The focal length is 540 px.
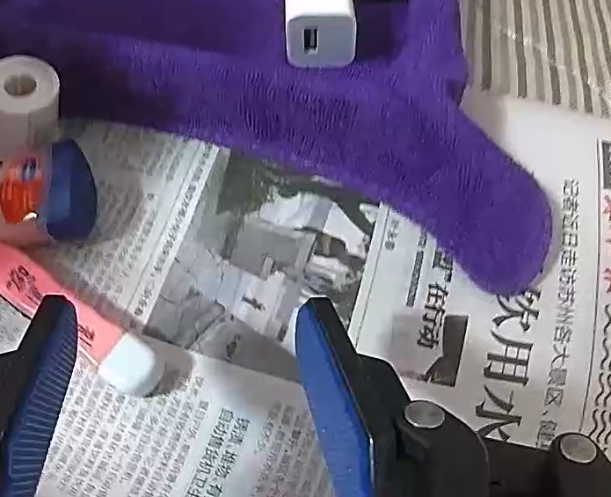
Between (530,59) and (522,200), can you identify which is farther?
(530,59)

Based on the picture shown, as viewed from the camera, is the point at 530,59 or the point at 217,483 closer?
the point at 217,483

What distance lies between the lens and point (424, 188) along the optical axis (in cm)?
16.5

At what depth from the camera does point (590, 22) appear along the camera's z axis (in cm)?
22.7

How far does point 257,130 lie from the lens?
6.91 inches

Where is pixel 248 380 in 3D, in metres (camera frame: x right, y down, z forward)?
(-0.016, 0.039, 0.156)

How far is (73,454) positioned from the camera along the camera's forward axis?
141 millimetres

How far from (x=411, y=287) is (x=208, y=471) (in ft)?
0.27

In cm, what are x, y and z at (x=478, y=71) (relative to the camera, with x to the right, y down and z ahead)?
(7.4, -6.9, 20.8)

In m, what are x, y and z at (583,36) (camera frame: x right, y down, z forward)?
(0.139, -0.093, 0.222)

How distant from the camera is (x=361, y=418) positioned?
0.280 ft

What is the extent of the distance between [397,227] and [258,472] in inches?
3.45

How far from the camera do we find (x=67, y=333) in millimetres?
102

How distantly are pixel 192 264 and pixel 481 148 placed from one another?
97 mm

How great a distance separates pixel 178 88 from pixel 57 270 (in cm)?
7.4

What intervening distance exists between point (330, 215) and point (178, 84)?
2.62 inches

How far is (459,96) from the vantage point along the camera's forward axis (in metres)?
0.16

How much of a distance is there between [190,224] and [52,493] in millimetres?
98

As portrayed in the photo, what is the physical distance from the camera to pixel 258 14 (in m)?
0.22

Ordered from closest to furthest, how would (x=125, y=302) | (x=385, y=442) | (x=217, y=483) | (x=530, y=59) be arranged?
(x=385, y=442) < (x=217, y=483) < (x=125, y=302) < (x=530, y=59)

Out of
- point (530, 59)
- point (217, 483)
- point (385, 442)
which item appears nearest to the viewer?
point (385, 442)

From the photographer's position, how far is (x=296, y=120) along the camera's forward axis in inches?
6.53
